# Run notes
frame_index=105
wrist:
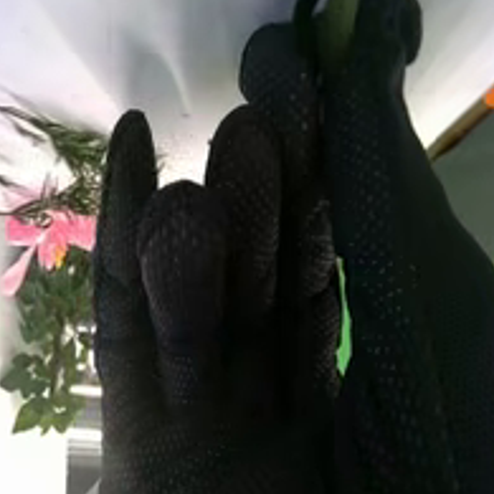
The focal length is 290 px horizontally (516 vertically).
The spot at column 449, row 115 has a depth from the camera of 0.126 meters.
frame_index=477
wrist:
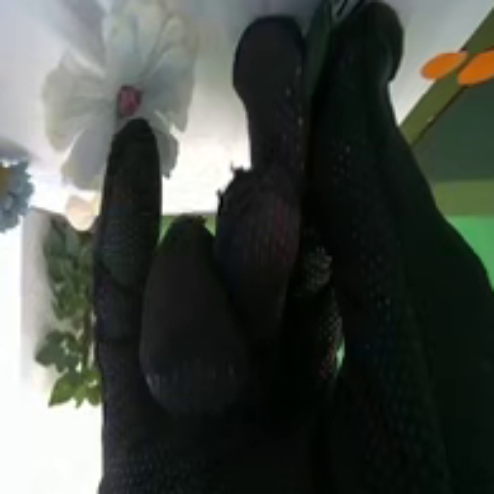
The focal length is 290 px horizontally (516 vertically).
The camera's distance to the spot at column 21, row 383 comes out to 2.428 meters.
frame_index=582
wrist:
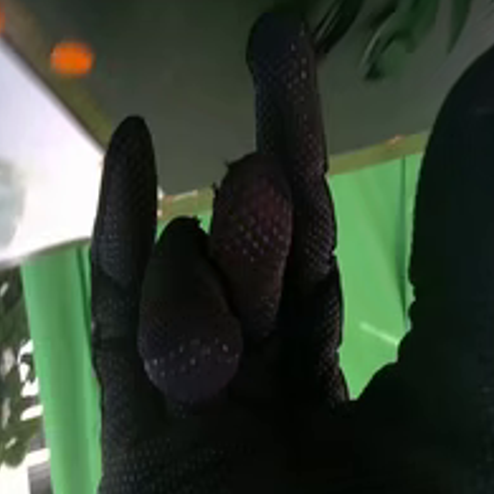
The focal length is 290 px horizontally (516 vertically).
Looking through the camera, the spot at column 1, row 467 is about 2.432 meters away.
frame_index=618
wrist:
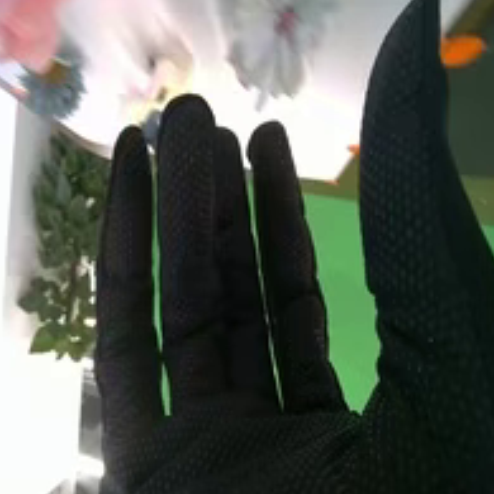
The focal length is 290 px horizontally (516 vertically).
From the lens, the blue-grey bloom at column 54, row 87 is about 0.175 meters away.
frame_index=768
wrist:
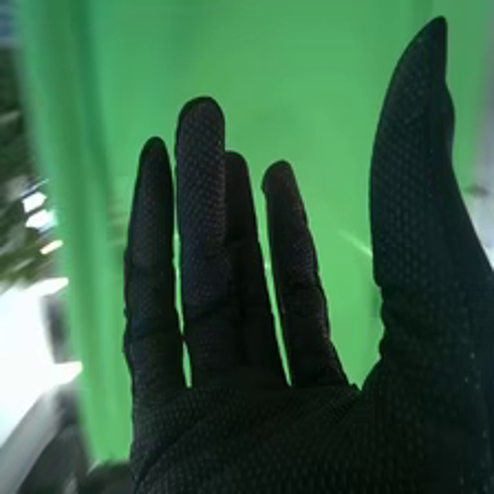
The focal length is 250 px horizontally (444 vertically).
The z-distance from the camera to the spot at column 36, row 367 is 3.010 meters.
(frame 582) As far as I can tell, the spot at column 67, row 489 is 1.183 meters from the camera.
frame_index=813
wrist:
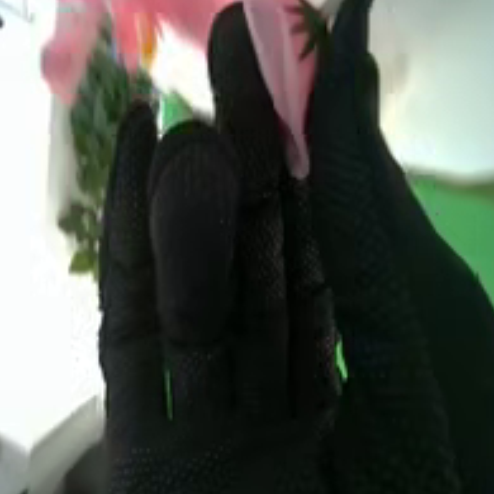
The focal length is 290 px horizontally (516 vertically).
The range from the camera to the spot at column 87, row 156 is 2.612 meters.
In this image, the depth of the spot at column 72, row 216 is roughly 2.680 meters.
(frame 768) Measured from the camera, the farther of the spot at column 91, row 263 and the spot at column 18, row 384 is the spot at column 18, row 384.
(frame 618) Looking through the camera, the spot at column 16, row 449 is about 2.608 meters away.
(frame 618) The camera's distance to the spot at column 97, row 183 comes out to 2.617 meters.
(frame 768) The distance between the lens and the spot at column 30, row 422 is 2.931 meters.
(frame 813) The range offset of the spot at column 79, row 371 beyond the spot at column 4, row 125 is 0.868 meters.
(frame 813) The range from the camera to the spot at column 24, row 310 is 2.542 meters.
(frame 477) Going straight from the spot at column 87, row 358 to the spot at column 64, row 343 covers 0.222 meters.
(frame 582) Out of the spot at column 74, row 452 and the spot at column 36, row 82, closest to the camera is the spot at column 36, row 82.
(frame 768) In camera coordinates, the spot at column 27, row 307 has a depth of 2.824 meters.
